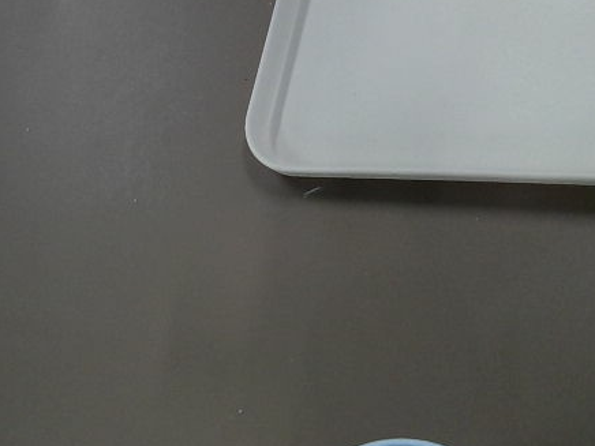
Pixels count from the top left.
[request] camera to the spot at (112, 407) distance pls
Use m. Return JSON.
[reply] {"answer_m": 0.32}
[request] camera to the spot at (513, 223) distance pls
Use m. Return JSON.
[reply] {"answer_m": 0.28}
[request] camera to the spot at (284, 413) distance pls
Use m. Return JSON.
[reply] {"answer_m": 0.29}
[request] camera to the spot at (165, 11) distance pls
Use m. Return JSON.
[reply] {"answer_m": 0.42}
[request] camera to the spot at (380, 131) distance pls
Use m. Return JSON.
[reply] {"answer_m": 0.32}
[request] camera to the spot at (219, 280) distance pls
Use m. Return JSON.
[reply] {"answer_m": 0.33}
